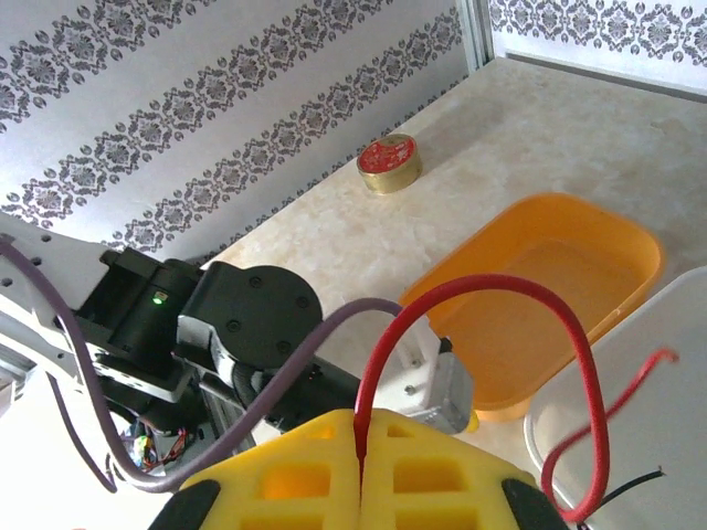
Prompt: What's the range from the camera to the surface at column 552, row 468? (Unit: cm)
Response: 35 centimeters

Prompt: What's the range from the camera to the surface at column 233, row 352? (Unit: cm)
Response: 21 centimeters

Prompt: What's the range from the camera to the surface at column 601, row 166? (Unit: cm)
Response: 55 centimeters

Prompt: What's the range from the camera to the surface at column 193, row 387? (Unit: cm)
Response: 53 centimeters

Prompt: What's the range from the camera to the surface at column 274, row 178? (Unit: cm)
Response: 79 centimeters

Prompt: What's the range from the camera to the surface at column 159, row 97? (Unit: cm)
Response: 63 centimeters

